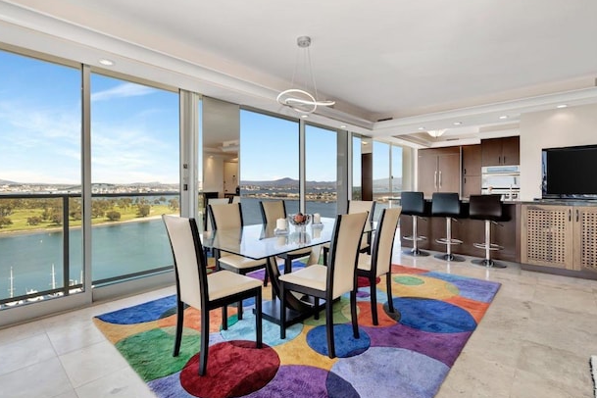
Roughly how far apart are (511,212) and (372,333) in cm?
366

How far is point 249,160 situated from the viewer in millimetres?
5099

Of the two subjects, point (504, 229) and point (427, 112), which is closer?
point (504, 229)

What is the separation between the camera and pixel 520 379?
6.44 feet

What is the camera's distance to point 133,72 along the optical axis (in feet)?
10.6

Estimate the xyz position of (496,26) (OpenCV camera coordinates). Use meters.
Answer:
(1.89, -1.64, 2.93)

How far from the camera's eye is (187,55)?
11.1 feet

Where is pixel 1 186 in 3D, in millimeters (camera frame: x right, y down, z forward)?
(-2697, -112, 2846)

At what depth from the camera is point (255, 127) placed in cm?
530

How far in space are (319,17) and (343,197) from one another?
4471mm

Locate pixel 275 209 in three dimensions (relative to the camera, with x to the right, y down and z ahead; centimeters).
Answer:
(-29, 13, 409)

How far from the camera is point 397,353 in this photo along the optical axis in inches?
88.6

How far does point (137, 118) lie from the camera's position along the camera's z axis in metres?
3.83

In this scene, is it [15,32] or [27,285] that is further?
[27,285]

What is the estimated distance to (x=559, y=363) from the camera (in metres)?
2.13

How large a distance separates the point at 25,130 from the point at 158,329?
2.30 m

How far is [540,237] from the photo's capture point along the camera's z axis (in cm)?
432

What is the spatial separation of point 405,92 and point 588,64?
7.30 ft

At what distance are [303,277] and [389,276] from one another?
1025mm

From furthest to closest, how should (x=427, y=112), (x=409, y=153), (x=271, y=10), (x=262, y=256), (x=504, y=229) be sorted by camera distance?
1. (x=409, y=153)
2. (x=427, y=112)
3. (x=504, y=229)
4. (x=271, y=10)
5. (x=262, y=256)

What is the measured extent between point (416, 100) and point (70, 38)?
4928 mm

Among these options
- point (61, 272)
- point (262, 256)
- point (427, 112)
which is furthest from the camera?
point (427, 112)
